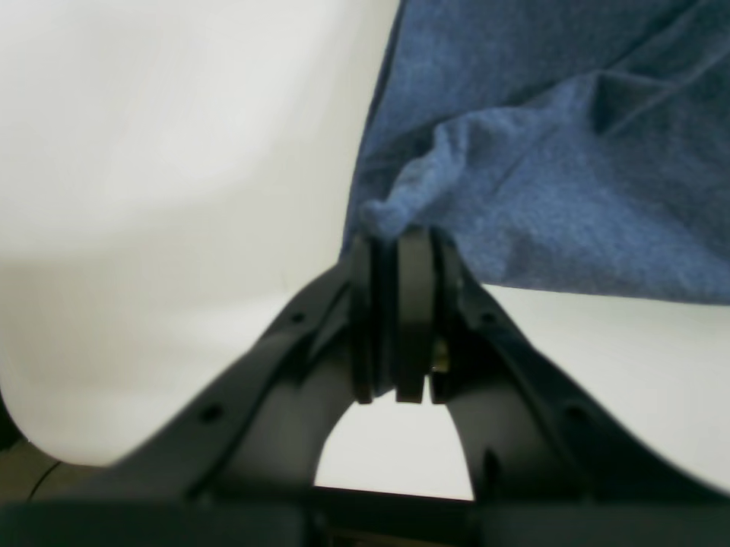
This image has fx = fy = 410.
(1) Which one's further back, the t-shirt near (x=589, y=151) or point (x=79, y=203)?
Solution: Point (x=79, y=203) lies farther out.
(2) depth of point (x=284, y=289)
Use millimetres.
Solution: Somewhere near 215 millimetres.
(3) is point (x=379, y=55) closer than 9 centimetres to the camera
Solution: No
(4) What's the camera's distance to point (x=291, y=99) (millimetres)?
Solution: Maybe 201 millimetres.
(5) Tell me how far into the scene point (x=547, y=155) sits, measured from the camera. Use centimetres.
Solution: Maybe 15.0 centimetres.
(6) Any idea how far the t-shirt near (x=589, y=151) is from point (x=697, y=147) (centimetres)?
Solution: My estimate is 3.7 centimetres.
